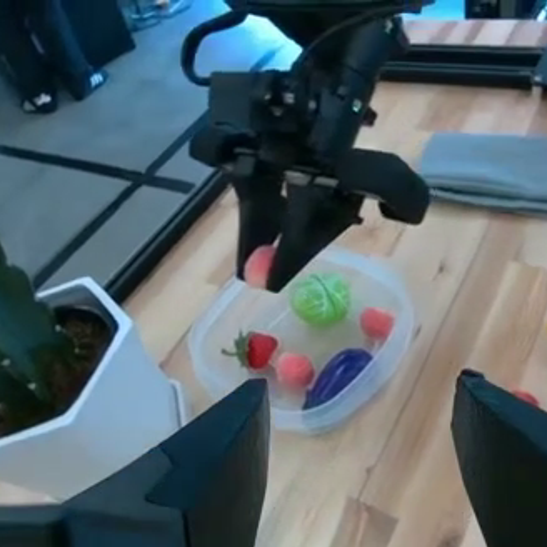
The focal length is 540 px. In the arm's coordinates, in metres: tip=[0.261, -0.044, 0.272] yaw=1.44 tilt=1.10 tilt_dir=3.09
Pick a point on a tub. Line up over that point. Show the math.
Tub: pixel (306, 341)
Spot straight below the gripper: below the picture
Offset right in the picture: about -0.058 m
Offset up in the picture: about 0.249 m
Picture right, in the arm's axes = (cos(yaw), sin(yaw)) = (cos(1.44), sin(1.44)) = (0.130, 0.991)
Picture up, in the arm's axes = (-sin(yaw), cos(yaw)) = (-0.991, 0.130)
Move = offset right * picture right + offset up * picture up = -0.058 * (0.130, 0.991) + 0.249 * (-0.991, 0.130) = (-0.254, -0.025) m
Target = tip + move = (0.261, -0.044) + (-0.254, -0.025) = (0.007, -0.069) m
Length of the move = sqrt((-0.254)^2 + (-0.025)^2) = 0.255 m
Lined up to begin with (within 0.02 m)? 0.255 >= 0.02, so no
